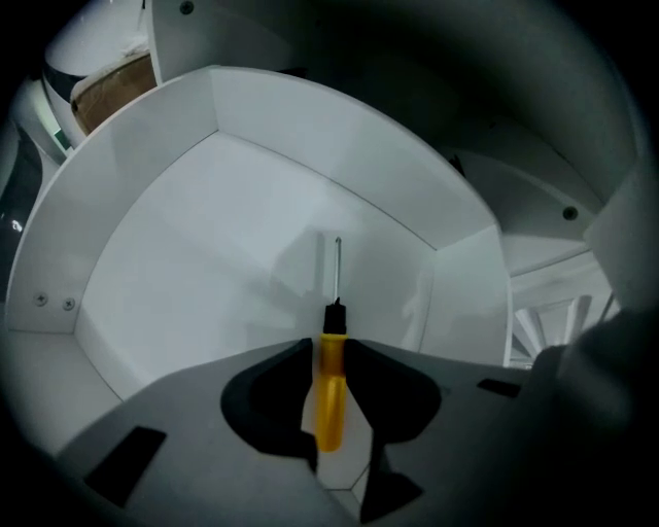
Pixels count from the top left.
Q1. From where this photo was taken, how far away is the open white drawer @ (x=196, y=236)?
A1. Relative to the camera, the open white drawer @ (x=196, y=236) sits at a depth of 10 centimeters.

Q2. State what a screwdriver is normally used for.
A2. Turning screws

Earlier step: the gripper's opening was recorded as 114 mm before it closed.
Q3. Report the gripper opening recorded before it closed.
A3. 114 mm

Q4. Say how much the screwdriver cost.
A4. I can't tell the screwdriver's price from the photo.

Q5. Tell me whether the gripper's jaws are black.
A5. Yes, the gripper's jaws are black.

